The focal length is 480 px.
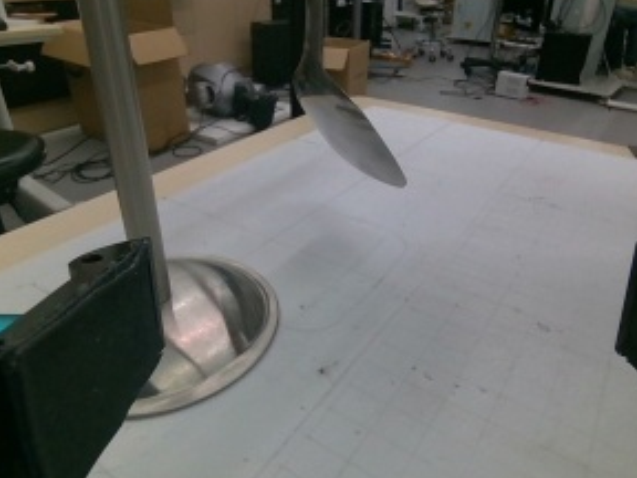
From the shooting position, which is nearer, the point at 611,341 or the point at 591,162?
the point at 611,341

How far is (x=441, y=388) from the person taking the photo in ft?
0.848

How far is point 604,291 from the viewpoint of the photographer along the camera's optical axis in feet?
1.117

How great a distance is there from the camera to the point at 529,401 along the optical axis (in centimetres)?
25.0

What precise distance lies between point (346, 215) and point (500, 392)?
0.227m

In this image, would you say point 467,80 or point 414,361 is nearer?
point 414,361

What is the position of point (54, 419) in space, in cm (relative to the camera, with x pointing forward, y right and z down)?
(6.4, -3.5, 2.4)

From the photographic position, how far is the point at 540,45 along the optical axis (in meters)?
3.379

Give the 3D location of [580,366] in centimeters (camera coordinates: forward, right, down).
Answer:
(27.4, 15.3, 7.4)

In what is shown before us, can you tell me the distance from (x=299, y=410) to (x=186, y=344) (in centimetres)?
8.0

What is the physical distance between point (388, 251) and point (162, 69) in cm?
205.4

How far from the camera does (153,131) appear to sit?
2209 mm

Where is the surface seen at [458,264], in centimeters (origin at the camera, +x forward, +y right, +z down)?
(37.0, 11.0, 2.0)

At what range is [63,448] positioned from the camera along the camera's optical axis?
66mm

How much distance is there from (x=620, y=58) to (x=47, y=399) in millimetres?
4364

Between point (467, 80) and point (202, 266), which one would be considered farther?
point (467, 80)

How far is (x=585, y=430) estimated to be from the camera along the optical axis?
23.5cm

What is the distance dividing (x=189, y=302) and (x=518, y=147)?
492mm

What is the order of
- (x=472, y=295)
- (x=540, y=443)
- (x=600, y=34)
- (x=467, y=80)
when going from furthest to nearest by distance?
(x=467, y=80)
(x=600, y=34)
(x=472, y=295)
(x=540, y=443)

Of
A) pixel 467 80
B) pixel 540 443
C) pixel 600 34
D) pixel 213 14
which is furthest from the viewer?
pixel 467 80

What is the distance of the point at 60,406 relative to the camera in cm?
6.6

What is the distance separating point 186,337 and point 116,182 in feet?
0.321

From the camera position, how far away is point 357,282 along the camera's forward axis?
1.139 ft
